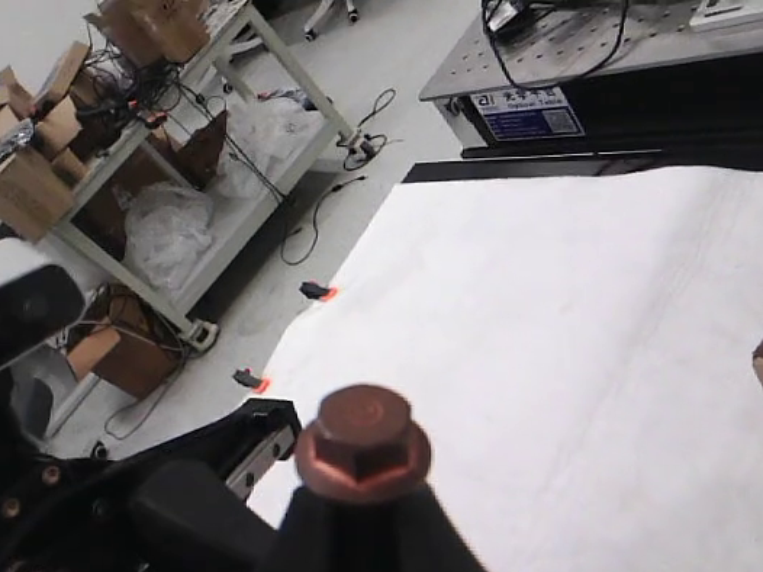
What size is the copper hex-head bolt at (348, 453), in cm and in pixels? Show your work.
Physical span: about 1.7 cm
Edges: (301, 477), (412, 422)
Span in pixels = sqrt((412 - 301)^2 + (477 - 422)^2) = 124 px
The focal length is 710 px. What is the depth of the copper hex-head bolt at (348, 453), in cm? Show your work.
Distance from the camera = focal length * physical span / span in pixels = 710 * 1.7 / 124 = 9.7 cm
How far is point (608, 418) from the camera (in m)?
0.477
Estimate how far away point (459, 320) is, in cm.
62.9
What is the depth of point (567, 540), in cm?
44.3
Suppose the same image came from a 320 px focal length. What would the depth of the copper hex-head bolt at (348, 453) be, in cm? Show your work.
Distance from the camera = focal length * physical span / span in pixels = 320 * 1.7 / 124 = 4.4 cm
